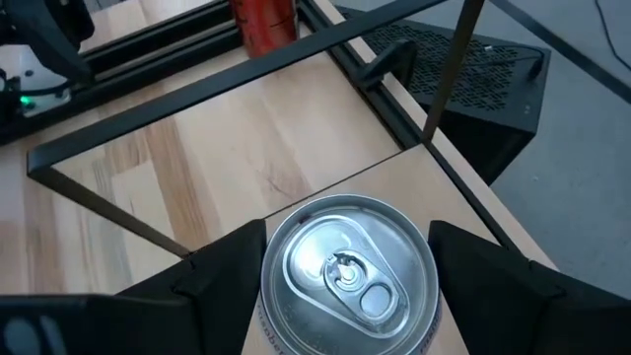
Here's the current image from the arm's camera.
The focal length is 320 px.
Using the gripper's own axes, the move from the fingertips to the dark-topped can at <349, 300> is 0.1 cm to the left, 1.2 cm down and 1.9 cm back.
